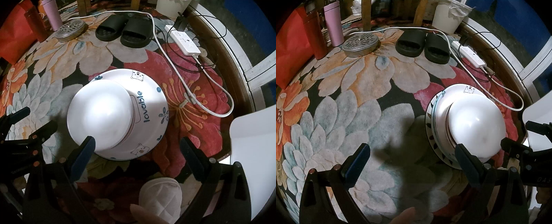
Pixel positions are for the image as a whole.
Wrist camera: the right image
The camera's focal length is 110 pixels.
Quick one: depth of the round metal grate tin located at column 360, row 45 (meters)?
0.261 m

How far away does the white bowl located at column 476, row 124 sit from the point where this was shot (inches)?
6.6 in

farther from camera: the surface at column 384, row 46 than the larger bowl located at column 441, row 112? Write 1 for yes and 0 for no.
1

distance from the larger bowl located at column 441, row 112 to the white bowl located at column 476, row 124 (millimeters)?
72 mm

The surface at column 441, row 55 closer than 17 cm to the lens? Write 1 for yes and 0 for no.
0

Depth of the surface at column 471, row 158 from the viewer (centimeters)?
7.8 cm

